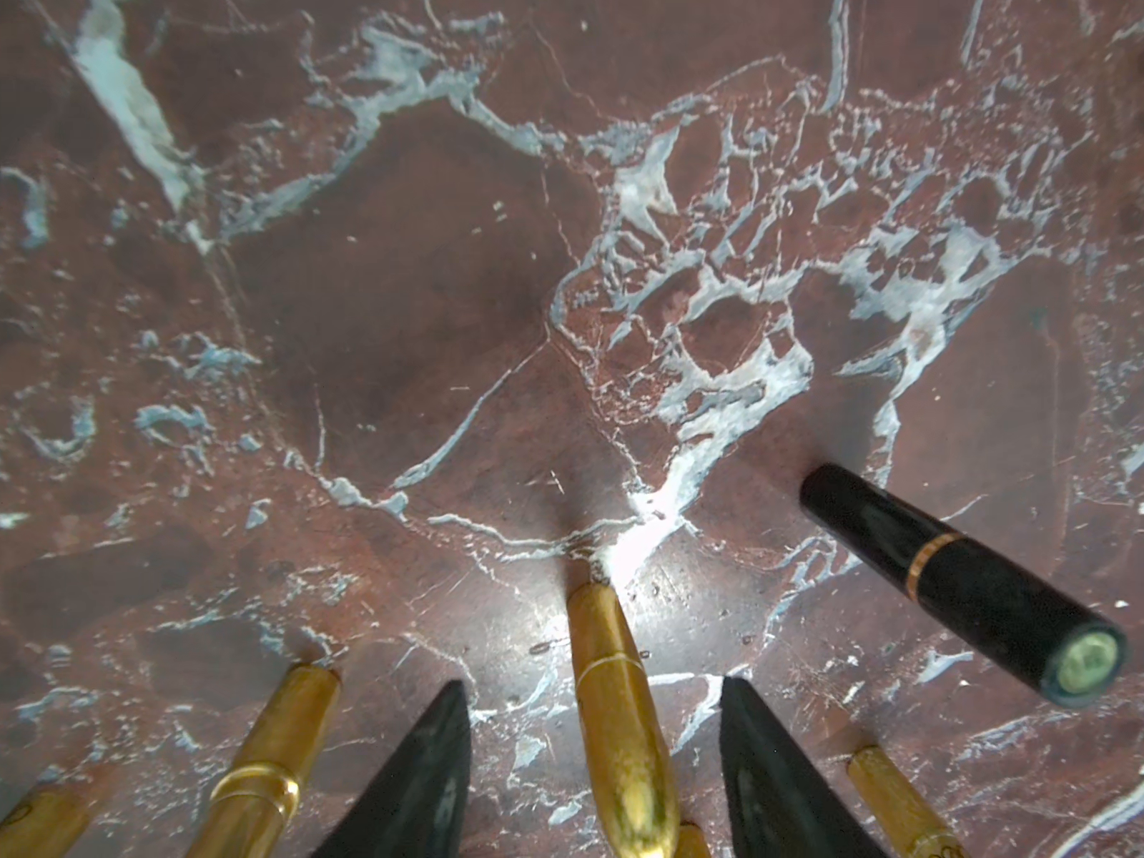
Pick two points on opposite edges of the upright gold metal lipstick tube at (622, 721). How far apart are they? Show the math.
Actual span: about 1.8 cm
Endpoints: (581, 730), (656, 714)
Span in the image = sqrt((656 - 581)^2 + (730 - 714)^2) = 77 px
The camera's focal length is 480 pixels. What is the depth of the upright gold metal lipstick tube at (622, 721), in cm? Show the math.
Depth = focal length * actual span / span in the image = 480 * 1.8 / 77 = 11.2 cm
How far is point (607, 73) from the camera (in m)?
0.123
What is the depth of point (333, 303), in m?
0.126
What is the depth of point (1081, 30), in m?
0.140
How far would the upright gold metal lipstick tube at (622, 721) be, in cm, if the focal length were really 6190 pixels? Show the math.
Depth = focal length * actual span / span in the image = 6190 * 1.8 / 77 = 144.7 cm
